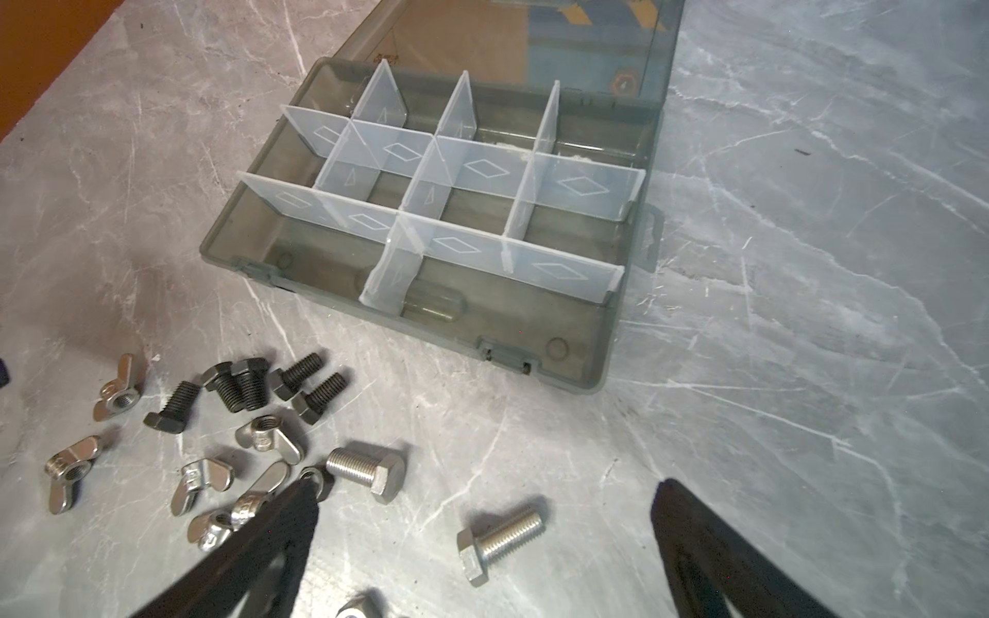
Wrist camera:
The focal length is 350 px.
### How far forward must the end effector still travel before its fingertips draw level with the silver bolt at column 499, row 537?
about 5.8cm

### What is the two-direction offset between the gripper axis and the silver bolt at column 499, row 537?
1.1cm right, 11.5cm down

